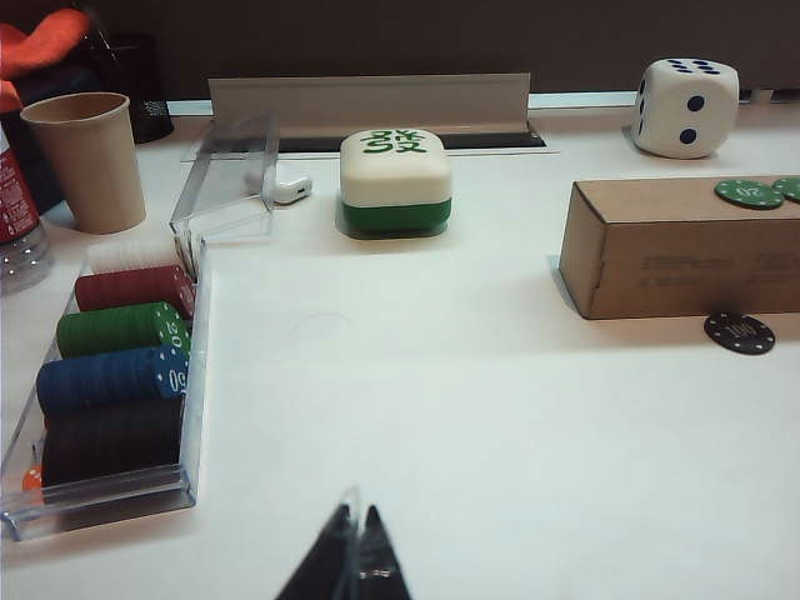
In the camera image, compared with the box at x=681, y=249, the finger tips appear lower.
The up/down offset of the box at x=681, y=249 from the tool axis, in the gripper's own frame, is 55 mm down.
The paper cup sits 419 mm from the gripper's fingertips.
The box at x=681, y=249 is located 298 mm from the end effector's fingertips.
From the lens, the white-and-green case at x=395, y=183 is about 416 mm away.
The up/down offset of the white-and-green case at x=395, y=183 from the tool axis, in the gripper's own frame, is 46 mm down.
